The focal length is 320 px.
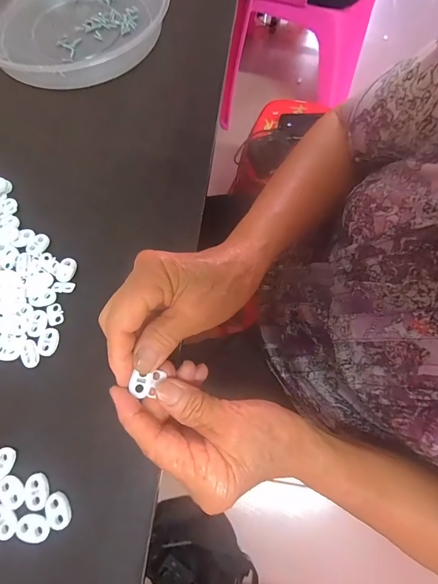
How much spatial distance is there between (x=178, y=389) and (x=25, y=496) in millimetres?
134

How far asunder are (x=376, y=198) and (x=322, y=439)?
179mm

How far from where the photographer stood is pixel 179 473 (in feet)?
0.606

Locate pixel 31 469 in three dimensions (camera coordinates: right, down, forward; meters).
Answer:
(-0.138, 0.129, 0.234)

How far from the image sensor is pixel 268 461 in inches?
7.88

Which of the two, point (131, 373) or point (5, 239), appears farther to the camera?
point (5, 239)

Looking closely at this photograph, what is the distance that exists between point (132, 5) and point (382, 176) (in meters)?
0.387

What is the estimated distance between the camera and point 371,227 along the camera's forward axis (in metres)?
0.243

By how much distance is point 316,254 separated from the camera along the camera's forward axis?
0.332 m

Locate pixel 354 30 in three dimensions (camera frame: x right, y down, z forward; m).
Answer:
(0.448, -0.868, 1.060)

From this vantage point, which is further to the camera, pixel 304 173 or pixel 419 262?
pixel 304 173

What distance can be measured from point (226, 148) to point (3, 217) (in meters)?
1.078

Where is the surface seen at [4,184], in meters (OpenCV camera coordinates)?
(-0.210, -0.105, 0.298)

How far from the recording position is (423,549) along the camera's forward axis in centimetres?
26.3

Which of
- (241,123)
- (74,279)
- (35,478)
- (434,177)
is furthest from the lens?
(241,123)

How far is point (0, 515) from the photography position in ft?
0.726

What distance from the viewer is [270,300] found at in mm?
388

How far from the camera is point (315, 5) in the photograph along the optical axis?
0.925 m

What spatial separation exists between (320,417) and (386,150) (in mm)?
271

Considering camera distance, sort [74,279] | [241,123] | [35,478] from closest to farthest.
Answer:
[35,478], [74,279], [241,123]

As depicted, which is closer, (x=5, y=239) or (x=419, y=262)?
(x=419, y=262)

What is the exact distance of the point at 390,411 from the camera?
255 mm

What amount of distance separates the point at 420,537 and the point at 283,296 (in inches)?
8.80
